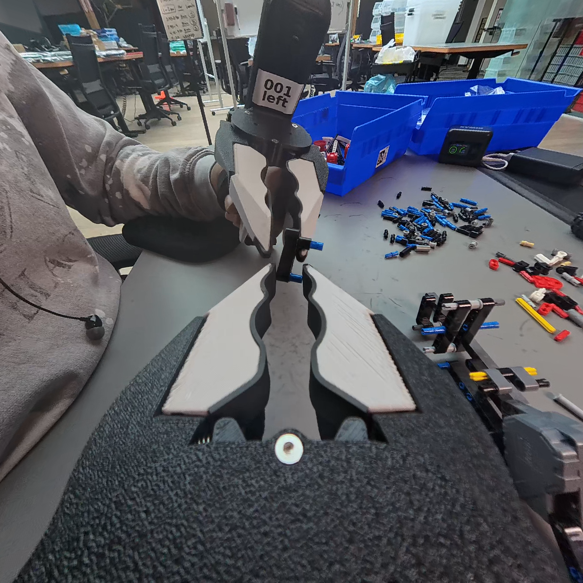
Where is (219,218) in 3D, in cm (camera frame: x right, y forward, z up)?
(-10.1, 34.3, 10.3)

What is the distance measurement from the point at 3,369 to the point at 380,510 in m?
0.244

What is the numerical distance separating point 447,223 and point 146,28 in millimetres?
5013

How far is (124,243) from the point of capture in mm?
428

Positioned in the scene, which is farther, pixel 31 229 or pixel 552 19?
pixel 552 19

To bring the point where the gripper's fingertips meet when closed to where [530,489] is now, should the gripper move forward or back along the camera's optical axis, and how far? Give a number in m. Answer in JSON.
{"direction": "back", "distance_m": 0.026}

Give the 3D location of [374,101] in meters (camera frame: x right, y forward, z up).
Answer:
(0.182, 0.538, 0.417)

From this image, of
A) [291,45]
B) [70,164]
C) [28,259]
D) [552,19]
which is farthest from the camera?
[552,19]

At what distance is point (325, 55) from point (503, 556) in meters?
3.194

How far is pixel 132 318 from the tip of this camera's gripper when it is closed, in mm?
193

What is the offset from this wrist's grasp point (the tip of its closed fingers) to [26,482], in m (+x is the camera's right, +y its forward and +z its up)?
(-0.170, 0.004, -0.136)

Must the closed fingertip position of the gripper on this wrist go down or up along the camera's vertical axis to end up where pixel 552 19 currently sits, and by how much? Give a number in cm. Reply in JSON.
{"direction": "up", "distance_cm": 384.5}

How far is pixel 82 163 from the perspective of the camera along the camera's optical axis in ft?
1.004

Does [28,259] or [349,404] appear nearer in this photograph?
[349,404]

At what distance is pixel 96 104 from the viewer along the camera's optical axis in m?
2.616

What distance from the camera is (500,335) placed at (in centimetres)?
21.7

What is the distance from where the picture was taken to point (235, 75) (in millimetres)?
2883

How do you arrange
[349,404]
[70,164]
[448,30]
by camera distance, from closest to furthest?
1. [349,404]
2. [70,164]
3. [448,30]

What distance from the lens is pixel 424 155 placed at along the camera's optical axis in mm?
540

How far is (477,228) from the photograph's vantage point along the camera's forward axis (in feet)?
1.072

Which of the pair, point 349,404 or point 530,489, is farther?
point 530,489

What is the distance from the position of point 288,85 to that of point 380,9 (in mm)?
5584

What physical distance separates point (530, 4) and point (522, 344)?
6.533m

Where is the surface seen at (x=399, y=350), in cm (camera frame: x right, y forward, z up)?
(3.5, 8.0, -1.9)

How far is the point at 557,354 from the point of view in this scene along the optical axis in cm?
20.2

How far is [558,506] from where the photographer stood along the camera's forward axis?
11.8cm

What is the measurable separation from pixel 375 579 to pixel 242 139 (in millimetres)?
237
